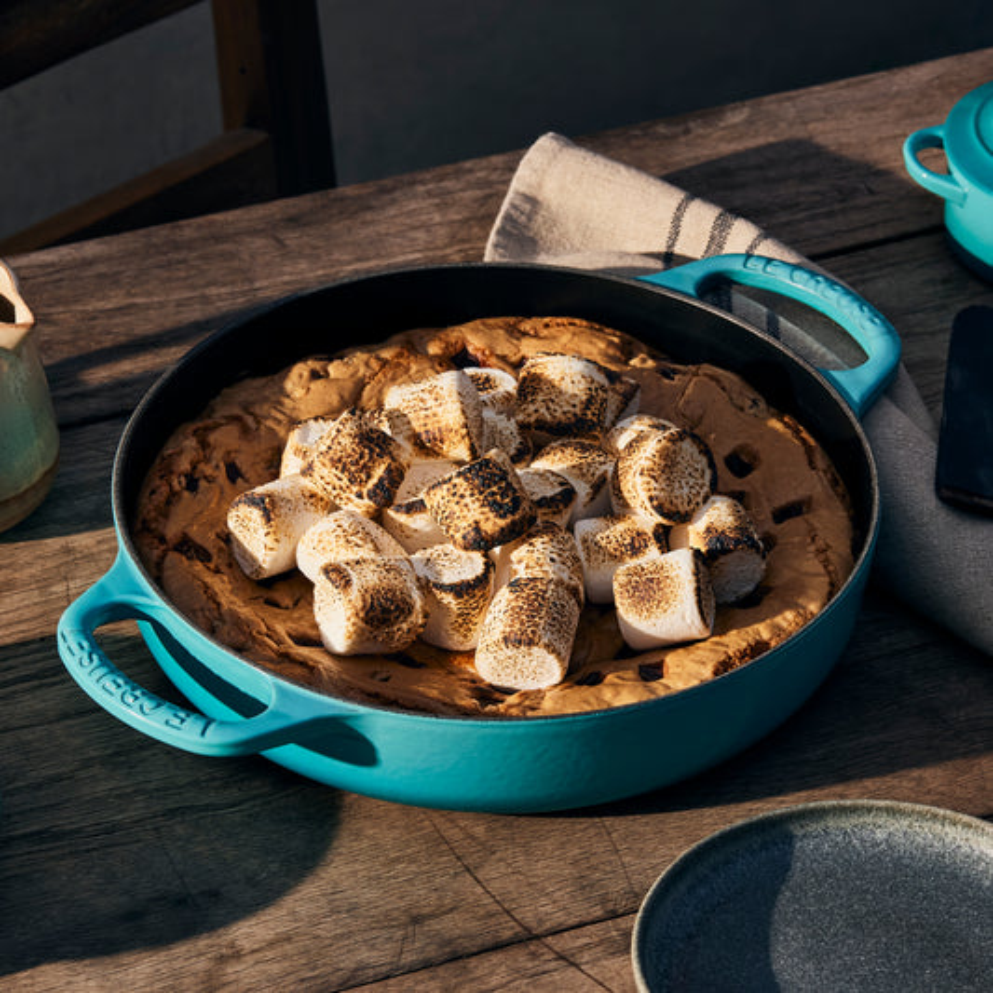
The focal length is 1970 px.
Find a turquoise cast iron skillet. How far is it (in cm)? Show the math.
Pixel: (476, 740)
Edges: (88, 688), (893, 367)
Apparent span = sqrt((893 - 88)**2 + (688 - 367)**2) = 867 px
Physical span ~ 30.1 cm
Distance from the camera = focal length * physical span / apparent span = 1970 * 30.1 / 867 = 68.4 cm
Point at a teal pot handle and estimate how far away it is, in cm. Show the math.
Pixel: (151, 705)
Edges: (62, 615), (274, 746)
Apparent span = sqrt((274 - 62)**2 + (746 - 615)**2) = 249 px
Physical span ~ 8.4 cm
Distance from the camera = focal length * physical span / apparent span = 1970 * 8.4 / 249 = 66.5 cm
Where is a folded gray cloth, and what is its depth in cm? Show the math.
Pixel: (693, 228)
Edges: (537, 142), (992, 585)
Apparent span = sqrt((992 - 537)**2 + (585 - 142)**2) = 635 px
Physical span ~ 29.5 cm
Distance from the camera = focal length * physical span / apparent span = 1970 * 29.5 / 635 = 91.5 cm
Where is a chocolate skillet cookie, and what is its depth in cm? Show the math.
Pixel: (604, 641)
Edges: (140, 518), (850, 524)
Apparent span = sqrt((850 - 140)**2 + (524 - 518)**2) = 710 px
Physical span ~ 27.3 cm
Distance from the camera = focal length * physical span / apparent span = 1970 * 27.3 / 710 = 75.7 cm
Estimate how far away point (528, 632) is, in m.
0.68
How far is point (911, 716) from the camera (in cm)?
73.4
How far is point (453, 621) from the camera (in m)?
0.71
